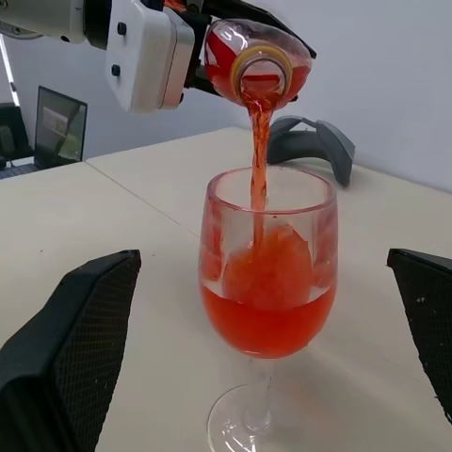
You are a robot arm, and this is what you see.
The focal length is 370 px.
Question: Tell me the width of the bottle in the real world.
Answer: The estimated width of the bottle is 5.5 centimetres.

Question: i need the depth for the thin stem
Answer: From where the picture was taken, the thin stem is about 25.0 centimetres away.

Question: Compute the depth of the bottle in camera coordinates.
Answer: The bottle sits 17.8 centimetres from the camera.

